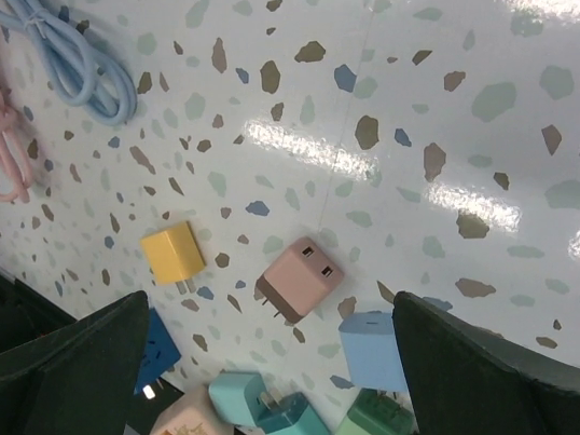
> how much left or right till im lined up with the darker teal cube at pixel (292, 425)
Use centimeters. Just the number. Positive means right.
1.6
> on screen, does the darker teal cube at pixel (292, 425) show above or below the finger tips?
below
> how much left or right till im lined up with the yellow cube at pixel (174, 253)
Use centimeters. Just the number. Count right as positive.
-7.6
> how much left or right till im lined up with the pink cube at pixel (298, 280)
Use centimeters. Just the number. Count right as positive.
1.7
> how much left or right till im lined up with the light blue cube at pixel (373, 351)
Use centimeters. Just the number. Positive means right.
6.4
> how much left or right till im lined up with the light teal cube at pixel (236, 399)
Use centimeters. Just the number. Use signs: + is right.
-3.0
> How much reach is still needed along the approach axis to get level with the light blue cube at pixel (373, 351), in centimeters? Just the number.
4.0
